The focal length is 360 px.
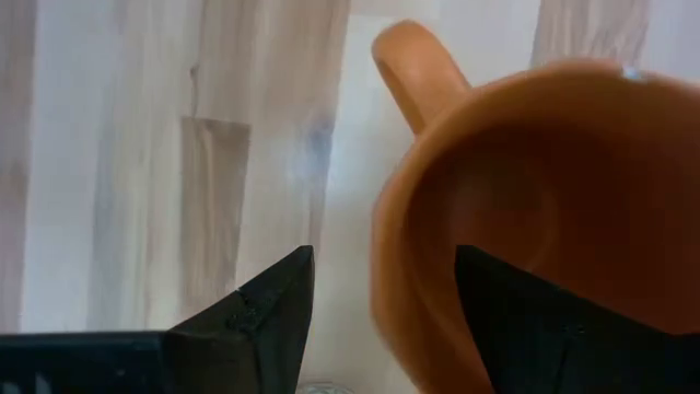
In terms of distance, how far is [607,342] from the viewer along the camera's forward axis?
5.3 cm

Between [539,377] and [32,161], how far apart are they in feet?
1.091

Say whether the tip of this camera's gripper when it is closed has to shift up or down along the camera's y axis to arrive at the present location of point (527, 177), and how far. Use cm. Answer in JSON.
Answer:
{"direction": "up", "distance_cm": 3.0}

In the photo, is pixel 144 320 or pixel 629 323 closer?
pixel 629 323

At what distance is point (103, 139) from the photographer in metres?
0.247

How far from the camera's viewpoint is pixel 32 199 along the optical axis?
0.254 m

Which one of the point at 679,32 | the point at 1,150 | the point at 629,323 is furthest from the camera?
the point at 1,150

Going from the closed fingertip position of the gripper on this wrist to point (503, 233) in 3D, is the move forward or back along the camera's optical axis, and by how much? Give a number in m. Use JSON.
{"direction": "forward", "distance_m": 0.070}

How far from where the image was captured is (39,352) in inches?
1.38

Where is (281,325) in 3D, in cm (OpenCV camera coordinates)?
(-1.5, 2.6, 7.2)

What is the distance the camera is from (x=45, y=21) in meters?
0.248

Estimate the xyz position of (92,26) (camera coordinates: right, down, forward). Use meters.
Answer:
(-0.182, -0.121, 0.245)

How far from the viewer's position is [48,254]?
25.2cm

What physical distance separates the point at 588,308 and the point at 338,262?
0.172 m

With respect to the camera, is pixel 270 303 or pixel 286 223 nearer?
pixel 270 303

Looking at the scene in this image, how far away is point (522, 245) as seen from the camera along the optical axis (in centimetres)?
17.8

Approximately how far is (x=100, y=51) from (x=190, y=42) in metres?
0.068

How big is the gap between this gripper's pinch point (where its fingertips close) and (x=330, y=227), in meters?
0.122

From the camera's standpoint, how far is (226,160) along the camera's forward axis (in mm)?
238

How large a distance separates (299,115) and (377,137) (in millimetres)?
54

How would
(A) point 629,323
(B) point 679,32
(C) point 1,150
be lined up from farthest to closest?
(C) point 1,150 → (B) point 679,32 → (A) point 629,323

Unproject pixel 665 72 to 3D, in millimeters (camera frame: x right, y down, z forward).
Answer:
(184, -75, 207)

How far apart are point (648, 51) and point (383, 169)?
172 millimetres

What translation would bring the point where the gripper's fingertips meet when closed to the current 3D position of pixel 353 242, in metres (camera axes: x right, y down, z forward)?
(-0.010, 0.008, 0.117)

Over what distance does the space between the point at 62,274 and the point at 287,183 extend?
0.582 feet

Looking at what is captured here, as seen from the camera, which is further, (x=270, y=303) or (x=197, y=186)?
(x=197, y=186)

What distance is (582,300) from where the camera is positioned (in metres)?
0.069
